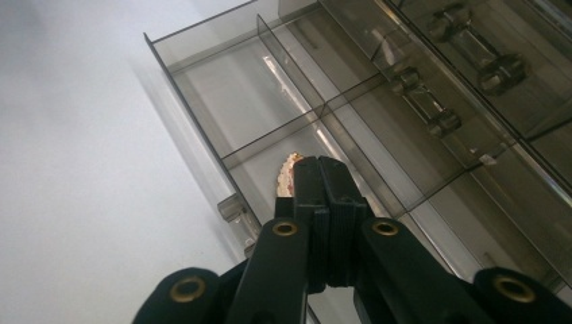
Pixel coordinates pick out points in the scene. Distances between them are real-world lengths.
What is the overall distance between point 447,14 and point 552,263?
0.359ft

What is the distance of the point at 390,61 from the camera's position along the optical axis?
0.140 m

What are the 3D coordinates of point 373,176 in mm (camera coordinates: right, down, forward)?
(51, 8, 170)

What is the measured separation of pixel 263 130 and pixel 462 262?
131 mm

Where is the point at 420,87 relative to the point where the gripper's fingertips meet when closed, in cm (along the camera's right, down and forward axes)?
(5.1, -4.2, 1.7)

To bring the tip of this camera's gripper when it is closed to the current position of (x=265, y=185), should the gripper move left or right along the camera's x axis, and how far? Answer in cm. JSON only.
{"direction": "left", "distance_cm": 2.0}

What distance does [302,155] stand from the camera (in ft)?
0.560

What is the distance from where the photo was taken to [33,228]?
0.143 metres

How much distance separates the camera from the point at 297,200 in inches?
3.01

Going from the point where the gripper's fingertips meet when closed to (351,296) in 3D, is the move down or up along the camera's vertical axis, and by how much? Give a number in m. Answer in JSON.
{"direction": "down", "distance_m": 0.058}

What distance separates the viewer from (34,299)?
0.436 feet

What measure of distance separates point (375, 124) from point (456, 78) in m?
0.068

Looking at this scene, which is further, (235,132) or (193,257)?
(235,132)

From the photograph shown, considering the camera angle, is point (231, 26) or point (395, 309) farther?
point (231, 26)

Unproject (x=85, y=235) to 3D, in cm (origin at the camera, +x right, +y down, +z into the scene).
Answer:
(-9.9, 3.6, 14.4)

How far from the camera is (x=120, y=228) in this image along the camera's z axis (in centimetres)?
14.7

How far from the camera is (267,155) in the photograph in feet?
0.553

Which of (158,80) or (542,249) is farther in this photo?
(158,80)

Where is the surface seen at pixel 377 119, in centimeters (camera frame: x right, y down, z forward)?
(5.7, -2.7, 18.1)

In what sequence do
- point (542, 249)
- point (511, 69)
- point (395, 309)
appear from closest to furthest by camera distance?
1. point (395, 309)
2. point (511, 69)
3. point (542, 249)

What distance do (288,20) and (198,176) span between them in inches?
4.87

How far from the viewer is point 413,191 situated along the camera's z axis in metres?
0.168

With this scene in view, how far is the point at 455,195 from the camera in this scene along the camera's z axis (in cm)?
16.6

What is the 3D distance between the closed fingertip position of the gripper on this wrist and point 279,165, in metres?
0.057

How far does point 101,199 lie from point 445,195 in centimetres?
18.7

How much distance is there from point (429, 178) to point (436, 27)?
9.0 cm

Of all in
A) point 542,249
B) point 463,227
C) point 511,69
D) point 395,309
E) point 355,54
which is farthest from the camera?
point 355,54
